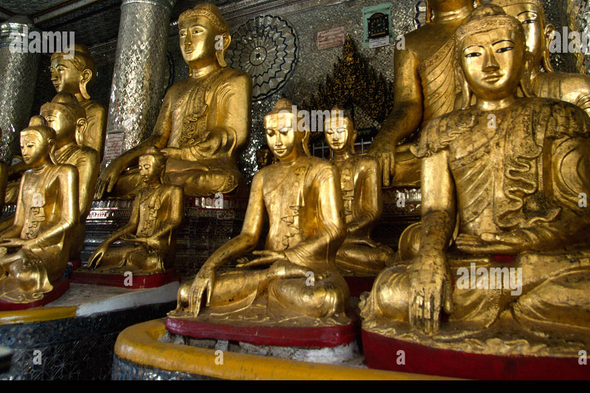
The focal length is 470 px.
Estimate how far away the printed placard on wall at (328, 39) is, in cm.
564.1
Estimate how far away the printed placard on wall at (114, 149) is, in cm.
519.1
